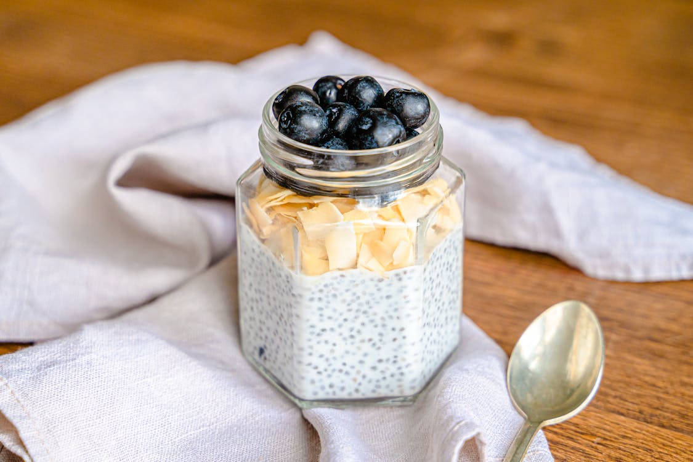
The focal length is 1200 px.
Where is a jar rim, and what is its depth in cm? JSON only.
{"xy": [359, 162], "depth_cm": 37.1}
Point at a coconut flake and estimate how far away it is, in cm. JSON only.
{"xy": [320, 220], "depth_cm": 37.5}
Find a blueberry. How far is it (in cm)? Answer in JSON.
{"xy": [376, 129], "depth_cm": 37.0}
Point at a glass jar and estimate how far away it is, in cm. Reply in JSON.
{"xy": [350, 267], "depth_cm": 37.9}
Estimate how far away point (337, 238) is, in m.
0.37
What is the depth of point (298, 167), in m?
0.38
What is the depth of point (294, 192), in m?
0.39
